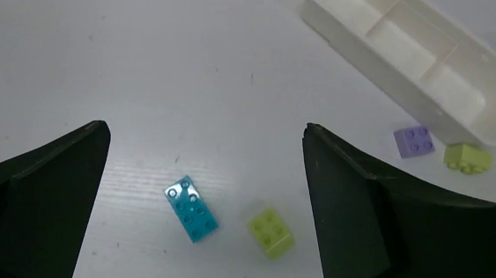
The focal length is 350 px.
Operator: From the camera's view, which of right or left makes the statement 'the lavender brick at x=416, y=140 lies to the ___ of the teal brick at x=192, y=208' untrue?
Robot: Left.
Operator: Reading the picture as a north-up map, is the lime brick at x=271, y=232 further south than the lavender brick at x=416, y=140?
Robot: Yes.
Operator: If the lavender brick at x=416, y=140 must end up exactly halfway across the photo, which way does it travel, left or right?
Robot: Left.
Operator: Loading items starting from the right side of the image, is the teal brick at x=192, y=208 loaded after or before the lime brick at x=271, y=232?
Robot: After.
